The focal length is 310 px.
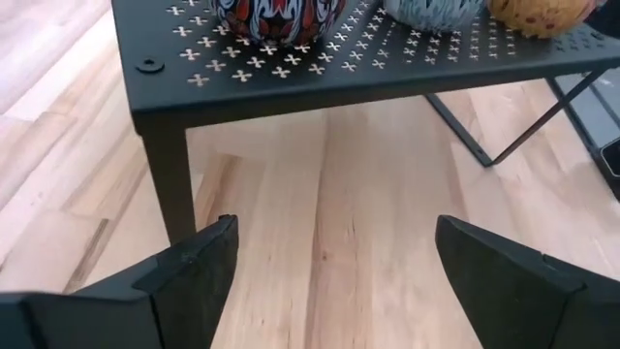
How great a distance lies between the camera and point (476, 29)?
0.19m

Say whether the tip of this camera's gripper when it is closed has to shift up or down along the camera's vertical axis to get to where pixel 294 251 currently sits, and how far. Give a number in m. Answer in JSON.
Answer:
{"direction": "down", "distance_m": 0.035}

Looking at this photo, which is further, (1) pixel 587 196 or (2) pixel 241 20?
(1) pixel 587 196

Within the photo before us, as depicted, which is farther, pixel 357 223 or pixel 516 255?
pixel 357 223

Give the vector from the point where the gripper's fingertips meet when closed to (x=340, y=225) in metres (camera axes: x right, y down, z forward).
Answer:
(0.012, 0.019, 0.141)

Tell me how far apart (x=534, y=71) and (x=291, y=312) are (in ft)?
0.69

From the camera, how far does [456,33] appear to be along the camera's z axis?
0.600ft

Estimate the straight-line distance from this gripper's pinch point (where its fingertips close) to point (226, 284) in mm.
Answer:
41

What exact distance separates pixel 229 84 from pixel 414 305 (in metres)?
0.20

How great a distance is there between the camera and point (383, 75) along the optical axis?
14.0cm

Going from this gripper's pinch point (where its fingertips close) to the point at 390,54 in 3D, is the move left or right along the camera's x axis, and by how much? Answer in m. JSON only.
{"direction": "right", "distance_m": 0.028}

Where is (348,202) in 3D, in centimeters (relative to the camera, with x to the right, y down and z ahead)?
(3.0, 2.0, 26.5)

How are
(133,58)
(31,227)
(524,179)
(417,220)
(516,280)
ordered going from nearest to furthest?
(516,280) → (133,58) → (31,227) → (417,220) → (524,179)

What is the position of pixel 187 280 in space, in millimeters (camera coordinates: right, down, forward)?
(-28, 23, 70)

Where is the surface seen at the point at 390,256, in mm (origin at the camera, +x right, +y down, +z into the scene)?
(61, 61, 245)

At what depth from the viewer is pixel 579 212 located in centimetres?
32.0

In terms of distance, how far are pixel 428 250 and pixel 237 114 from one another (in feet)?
0.66

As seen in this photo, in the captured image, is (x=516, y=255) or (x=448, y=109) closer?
(x=516, y=255)

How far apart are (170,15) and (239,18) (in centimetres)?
3.7

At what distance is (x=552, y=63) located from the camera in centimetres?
18.8

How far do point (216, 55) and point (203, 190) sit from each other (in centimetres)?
14.0

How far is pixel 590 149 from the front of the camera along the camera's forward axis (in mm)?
387

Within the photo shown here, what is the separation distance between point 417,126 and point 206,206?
23.5cm

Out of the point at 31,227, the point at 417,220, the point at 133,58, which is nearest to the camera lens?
the point at 133,58

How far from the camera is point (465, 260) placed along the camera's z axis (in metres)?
0.09

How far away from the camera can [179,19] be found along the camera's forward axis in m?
0.13

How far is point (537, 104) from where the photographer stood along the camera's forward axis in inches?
16.84
